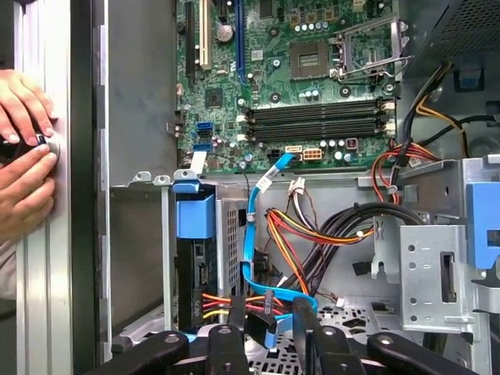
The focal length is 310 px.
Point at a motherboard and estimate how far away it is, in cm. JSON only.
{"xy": [276, 76], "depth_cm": 34.6}
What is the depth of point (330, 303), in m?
0.339
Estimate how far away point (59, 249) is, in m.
0.432
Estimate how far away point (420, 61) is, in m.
0.286
